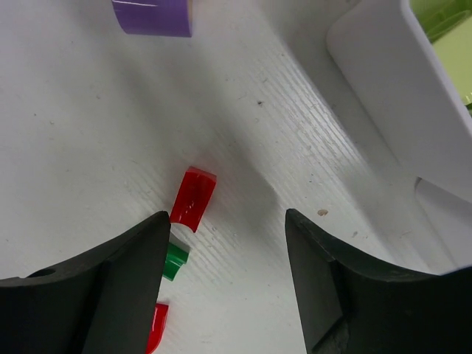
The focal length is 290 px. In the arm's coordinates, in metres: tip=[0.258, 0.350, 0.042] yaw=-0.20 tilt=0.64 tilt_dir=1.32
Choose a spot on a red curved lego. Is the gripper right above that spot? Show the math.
Red curved lego: pixel (199, 184)
Going straight down, the gripper lands at: (227, 207)
Offset right in the picture ≈ -0.013 m
Offset up in the picture ≈ 0.016 m
Picture right, in the arm's axes = (cos(yaw), sin(yaw)) = (cos(-0.20), sin(-0.20)) = (0.980, -0.199)
Picture up, in the arm's axes = (-sin(yaw), cos(yaw)) = (0.199, 0.980)
Move = offset right × picture right + offset up × picture up = -0.013 × (0.980, -0.199) + 0.016 × (0.199, 0.980) = (-0.010, 0.018) m
Target = tip + move = (0.258, 0.350) + (-0.010, 0.018) = (0.248, 0.368) m
Distance to move = √((-0.010)² + 0.018²) = 0.021 m
Lined up (within 0.02 m)? 0.021 ≥ 0.02, so no
